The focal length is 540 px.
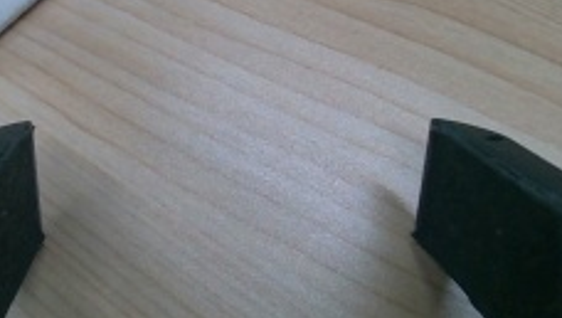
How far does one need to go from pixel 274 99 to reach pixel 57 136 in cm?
4.9

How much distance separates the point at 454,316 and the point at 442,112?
0.145 ft

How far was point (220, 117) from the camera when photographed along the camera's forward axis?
0.119 m

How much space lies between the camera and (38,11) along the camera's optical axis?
0.122m

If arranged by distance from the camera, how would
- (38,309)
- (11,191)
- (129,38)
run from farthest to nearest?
(129,38), (38,309), (11,191)

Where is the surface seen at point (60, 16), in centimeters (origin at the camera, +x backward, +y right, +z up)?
(-12.2, -5.4, 3.5)

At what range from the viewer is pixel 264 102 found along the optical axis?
12.2 cm

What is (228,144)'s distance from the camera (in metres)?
0.116

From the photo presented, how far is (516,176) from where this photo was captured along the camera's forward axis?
7.6 centimetres

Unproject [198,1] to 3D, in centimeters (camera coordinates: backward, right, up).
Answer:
(-13.0, -2.1, 4.0)

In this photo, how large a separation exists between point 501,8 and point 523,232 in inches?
3.48

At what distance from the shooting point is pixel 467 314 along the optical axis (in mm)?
111

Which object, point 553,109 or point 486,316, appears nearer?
point 486,316

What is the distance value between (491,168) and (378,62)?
5.8 cm

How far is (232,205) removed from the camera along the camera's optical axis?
111 millimetres

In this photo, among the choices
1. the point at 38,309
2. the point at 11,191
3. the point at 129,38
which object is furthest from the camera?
the point at 129,38

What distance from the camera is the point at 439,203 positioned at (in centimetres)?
9.2

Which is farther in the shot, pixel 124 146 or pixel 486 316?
pixel 124 146

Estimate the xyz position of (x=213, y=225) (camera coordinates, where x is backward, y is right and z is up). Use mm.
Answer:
(-109, -14, -13)

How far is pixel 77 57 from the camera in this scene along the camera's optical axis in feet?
0.389

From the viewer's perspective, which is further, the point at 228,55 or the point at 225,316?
the point at 228,55

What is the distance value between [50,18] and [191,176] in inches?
2.12
